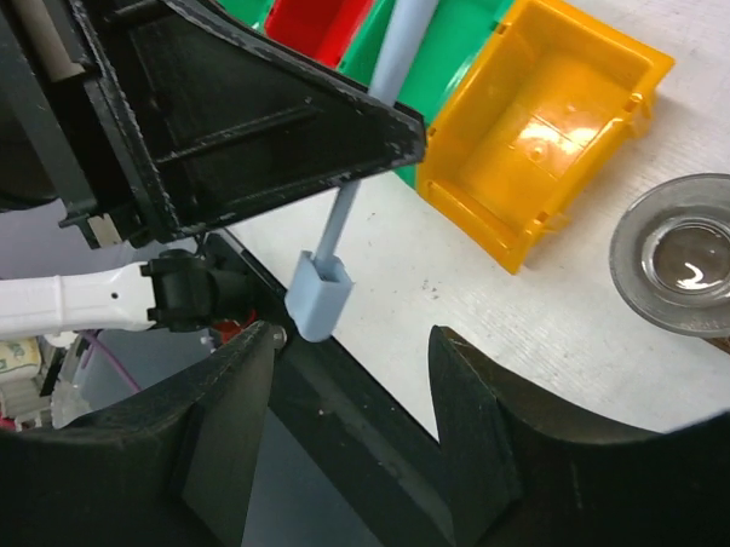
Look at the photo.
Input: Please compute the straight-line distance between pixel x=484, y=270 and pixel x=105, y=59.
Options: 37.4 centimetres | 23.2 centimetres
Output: 37.4 centimetres
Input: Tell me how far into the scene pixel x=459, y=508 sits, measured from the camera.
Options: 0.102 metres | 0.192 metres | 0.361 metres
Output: 0.102 metres
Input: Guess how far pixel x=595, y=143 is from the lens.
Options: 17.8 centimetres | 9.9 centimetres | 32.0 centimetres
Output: 32.0 centimetres
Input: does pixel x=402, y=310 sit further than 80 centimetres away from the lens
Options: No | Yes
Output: No
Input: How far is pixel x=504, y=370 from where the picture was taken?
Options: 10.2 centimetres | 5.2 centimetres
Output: 10.2 centimetres
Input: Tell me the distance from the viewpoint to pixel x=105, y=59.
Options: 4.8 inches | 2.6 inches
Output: 4.8 inches
